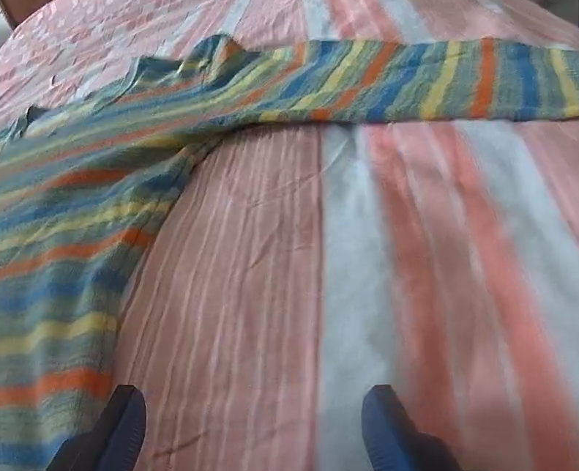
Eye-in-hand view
Question: Camera distance of the multicoloured striped knit sweater located at (11, 274)? Report lengths in centimeters.
Answer: Approximately 21.3 centimeters

Question: How far from the camera would you say the pink-striped bedspread located at (465, 252) is? Report lengths in centimeters.
Answer: Approximately 16.1 centimeters

Question: Compute the depth of the point at (397, 310) in camera coordinates. Report lengths in centimeters.
Answer: Approximately 14.8 centimeters

Question: Out of the point at (402, 329) and the point at (94, 4), which one is the farther away?
Answer: The point at (94, 4)

Question: Depth ordering question: the point at (547, 117) in front of the point at (529, 405) relative to the camera? Answer yes or no.
Answer: No

Question: does the point at (77, 105) sit further than 30 centimeters away from the lens
Answer yes or no.
Answer: Yes

Question: Straight-line distance, the point at (77, 105) to the multicoloured striped knit sweater located at (11, 274)? Report lengths in centimeters.
Answer: Approximately 26.8 centimeters

